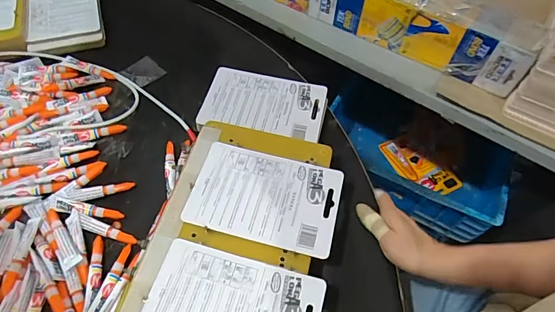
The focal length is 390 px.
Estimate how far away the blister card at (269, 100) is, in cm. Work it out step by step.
Opposite edges: (205, 96), (324, 114)
Real span ≈ 17.6 cm
Span in pixels = √((324 - 205)² + (114 - 96)²) = 120 px
Distance = focal length × real span / span in pixels = 390 × 17.6 / 120 = 57.2 cm
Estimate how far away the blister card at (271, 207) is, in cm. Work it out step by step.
Opposite edges: (195, 182), (336, 218)
Real span ≈ 16.9 cm
Span in pixels = √((336 - 195)² + (218 - 182)²) = 146 px
Distance = focal length × real span / span in pixels = 390 × 16.9 / 146 = 45.1 cm
